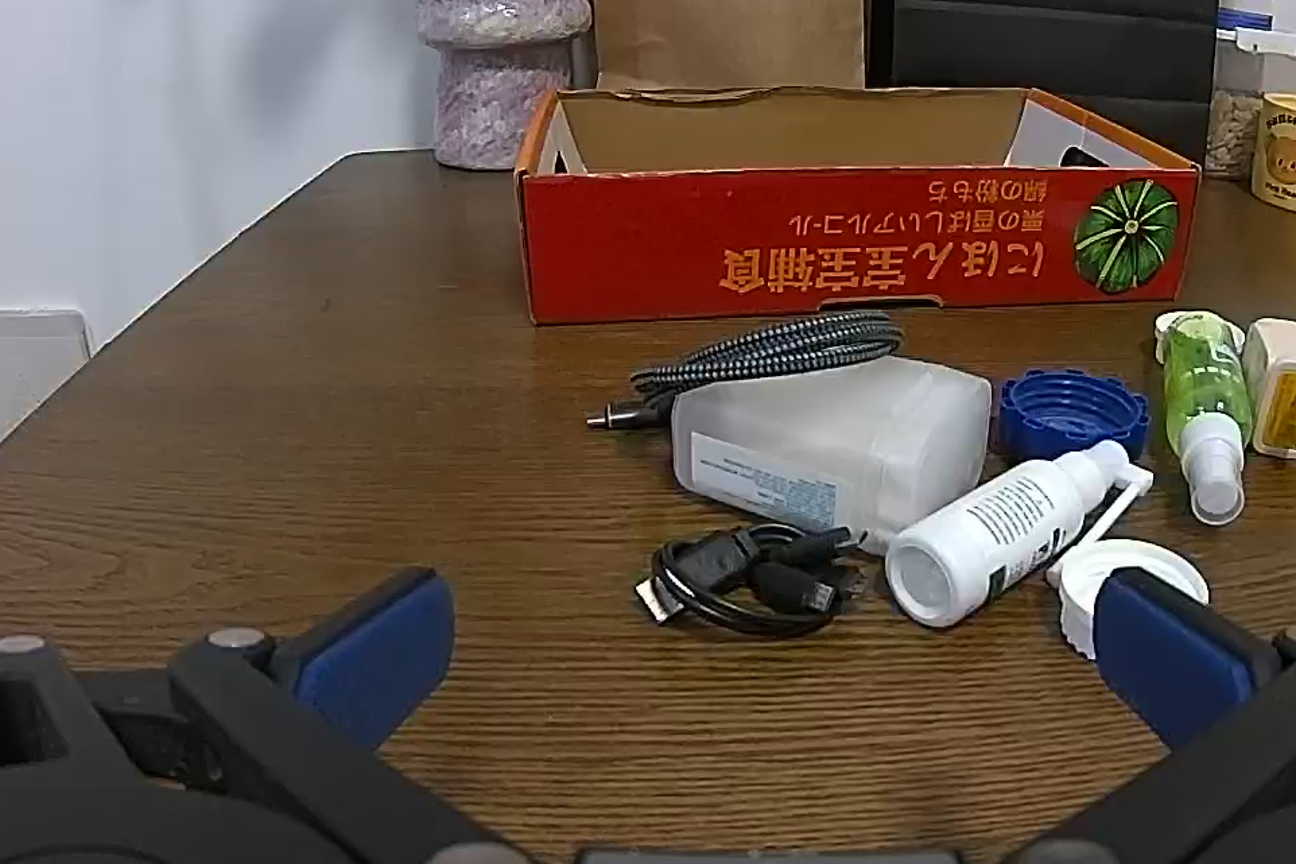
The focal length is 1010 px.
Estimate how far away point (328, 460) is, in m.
0.34
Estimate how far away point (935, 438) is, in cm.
29.5
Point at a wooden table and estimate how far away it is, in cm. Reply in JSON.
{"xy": [107, 400], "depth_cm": 37.2}
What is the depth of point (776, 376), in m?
0.31
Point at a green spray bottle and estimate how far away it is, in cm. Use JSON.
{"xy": [1207, 407], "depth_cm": 33.4}
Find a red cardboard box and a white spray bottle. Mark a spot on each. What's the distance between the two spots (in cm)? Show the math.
Red cardboard box: at (857, 245), depth: about 46.0 cm
White spray bottle: at (1005, 529), depth: about 26.6 cm
Difference across the image: about 9.6 cm
Depth difference = 46.0 - 26.6 = 19.4 cm
Total distance = sqrt(difference across the image^2 + depth difference^2) = sqrt(9.6^2 + 19.4^2) = 21.6 cm
